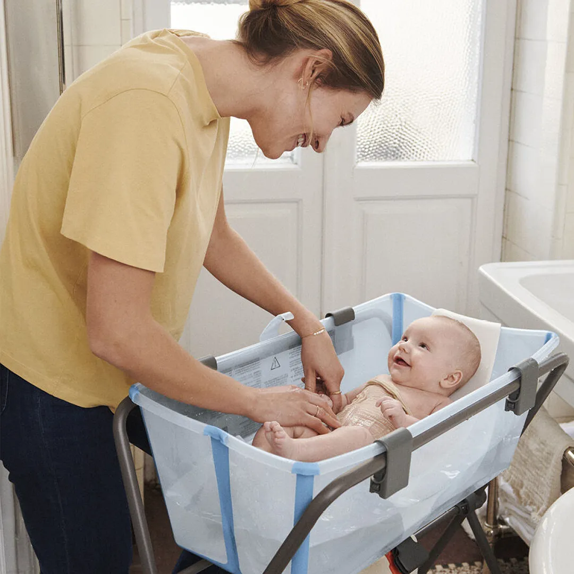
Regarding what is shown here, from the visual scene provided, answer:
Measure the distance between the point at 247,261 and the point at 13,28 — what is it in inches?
25.1

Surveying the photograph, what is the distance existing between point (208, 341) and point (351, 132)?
31.7 inches

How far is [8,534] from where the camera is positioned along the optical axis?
5.02 ft

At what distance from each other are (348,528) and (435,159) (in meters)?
1.72

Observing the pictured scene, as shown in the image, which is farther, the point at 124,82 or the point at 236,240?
the point at 236,240

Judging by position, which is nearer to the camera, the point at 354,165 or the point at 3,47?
the point at 3,47

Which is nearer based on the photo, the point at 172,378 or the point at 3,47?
the point at 172,378

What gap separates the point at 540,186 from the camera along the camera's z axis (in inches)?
91.4

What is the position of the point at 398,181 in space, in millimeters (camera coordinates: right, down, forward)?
(359, -340, 2490)

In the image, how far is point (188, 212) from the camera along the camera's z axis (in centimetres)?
106

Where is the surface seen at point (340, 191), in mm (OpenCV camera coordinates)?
(171, -305, 2471)

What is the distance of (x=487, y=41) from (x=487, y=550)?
1584 millimetres

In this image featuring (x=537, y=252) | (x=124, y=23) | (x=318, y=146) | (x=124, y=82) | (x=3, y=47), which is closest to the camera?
(x=124, y=82)

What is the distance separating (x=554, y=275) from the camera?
192 centimetres

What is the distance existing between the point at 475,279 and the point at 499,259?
0.37 ft

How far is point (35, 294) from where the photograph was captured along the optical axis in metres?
1.13

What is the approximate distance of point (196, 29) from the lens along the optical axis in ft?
7.48

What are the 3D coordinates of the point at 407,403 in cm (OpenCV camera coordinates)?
(23, 22, 149)

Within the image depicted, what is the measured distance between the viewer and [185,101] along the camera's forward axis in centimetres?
100

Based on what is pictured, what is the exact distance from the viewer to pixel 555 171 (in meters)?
2.22

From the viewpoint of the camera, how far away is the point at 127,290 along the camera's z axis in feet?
3.15

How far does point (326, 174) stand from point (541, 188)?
65 cm

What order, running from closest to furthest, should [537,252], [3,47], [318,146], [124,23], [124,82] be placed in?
[124,82], [318,146], [3,47], [124,23], [537,252]
